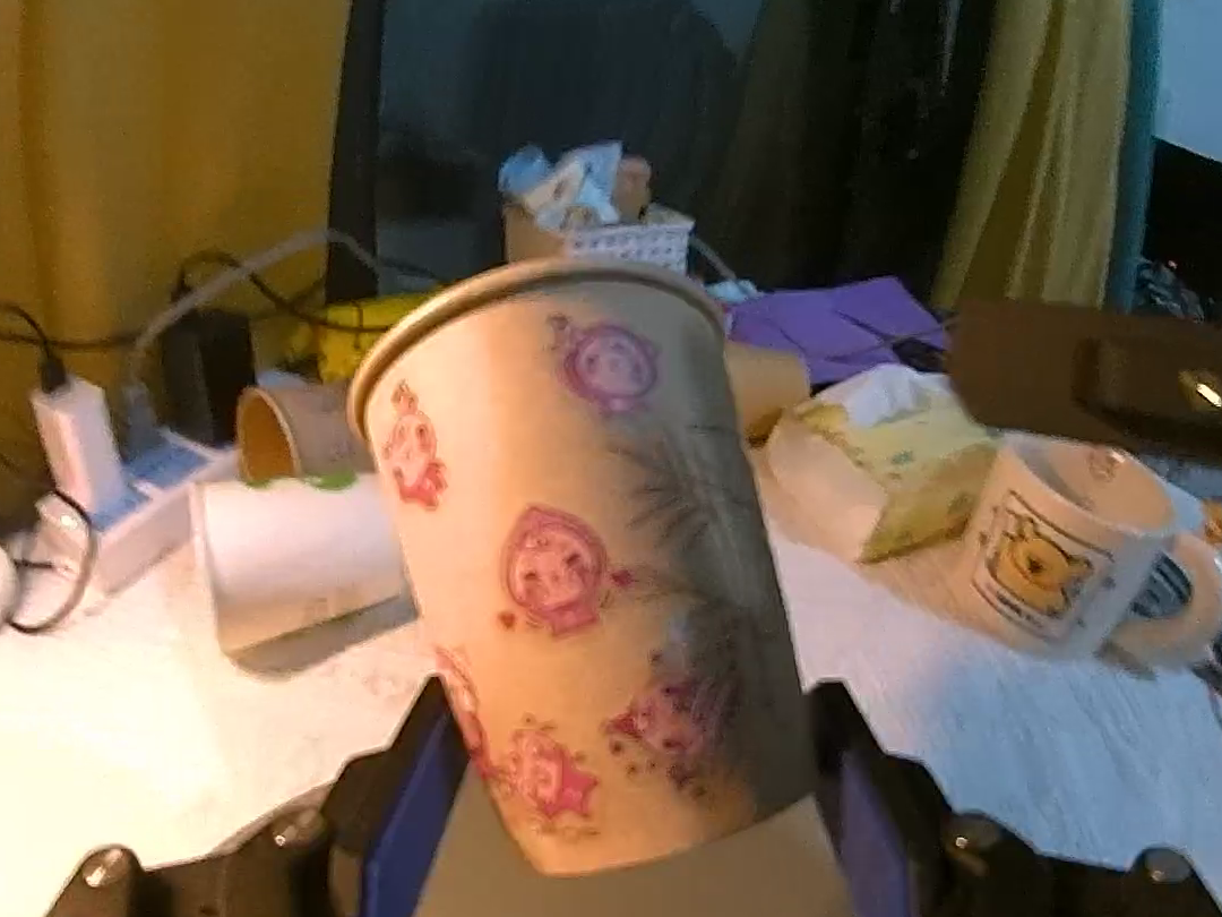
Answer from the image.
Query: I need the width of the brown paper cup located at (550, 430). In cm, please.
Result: 5.2 cm.
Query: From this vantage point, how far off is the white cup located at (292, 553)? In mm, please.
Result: 232 mm.
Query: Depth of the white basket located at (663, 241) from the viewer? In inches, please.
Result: 16.5 in.
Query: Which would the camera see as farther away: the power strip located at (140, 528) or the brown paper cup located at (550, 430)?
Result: The power strip.
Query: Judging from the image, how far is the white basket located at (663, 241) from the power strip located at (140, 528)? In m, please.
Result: 0.347 m.
